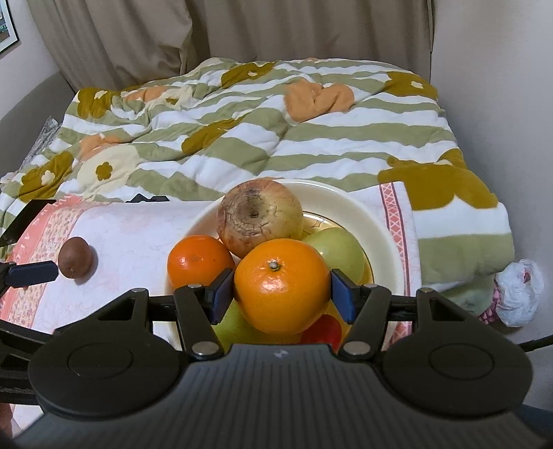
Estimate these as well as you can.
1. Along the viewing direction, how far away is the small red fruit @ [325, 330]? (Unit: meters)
0.164
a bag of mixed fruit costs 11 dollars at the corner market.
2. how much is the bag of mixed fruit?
the bag of mixed fruit costs 11 dollars.
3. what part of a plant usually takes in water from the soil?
the roots
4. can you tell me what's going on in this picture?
a black gripper is holding a round fruit over a pale dish of mixed fruit, with a patterned blanket and a curtain behind it.
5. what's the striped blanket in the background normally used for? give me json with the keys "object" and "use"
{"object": "striped blanket", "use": "covering a bed and keeping people warm"}
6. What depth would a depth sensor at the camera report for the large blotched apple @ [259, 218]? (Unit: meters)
0.197
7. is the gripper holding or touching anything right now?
yes, it's holding a round orange fruit between its two black fingers.
